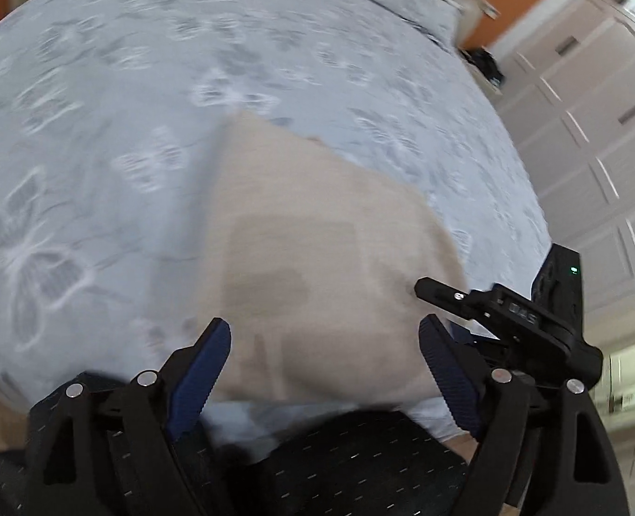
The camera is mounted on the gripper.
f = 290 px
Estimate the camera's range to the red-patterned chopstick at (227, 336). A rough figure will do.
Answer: This image doesn't seem to have a red-patterned chopstick in it.
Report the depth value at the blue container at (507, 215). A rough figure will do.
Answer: I can't spot any blue container.
